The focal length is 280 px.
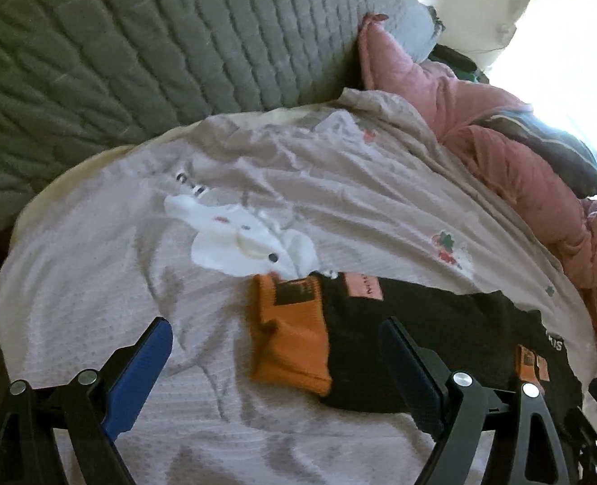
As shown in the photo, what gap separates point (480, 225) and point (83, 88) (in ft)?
2.11

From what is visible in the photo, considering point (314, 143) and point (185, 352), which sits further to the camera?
point (314, 143)

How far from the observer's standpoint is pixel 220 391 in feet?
0.43

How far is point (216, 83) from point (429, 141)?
455mm

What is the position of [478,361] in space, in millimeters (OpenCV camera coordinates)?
(187, 118, 222)

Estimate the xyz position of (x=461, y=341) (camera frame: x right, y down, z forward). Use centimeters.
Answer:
(17.2, 10.0, 23.9)

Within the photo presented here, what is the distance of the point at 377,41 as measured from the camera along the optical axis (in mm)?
545

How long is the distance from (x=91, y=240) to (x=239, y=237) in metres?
0.11

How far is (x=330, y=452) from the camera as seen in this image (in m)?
0.13

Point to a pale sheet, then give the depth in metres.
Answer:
(94, 276), 0.128 metres

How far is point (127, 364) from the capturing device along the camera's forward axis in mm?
69

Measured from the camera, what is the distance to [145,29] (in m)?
0.18

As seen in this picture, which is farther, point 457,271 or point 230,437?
point 457,271

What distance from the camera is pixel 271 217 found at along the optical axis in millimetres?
254

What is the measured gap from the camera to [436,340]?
0.23 metres

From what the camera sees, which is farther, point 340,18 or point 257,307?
point 340,18

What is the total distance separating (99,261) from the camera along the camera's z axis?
0.447ft

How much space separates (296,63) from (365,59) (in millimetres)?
229
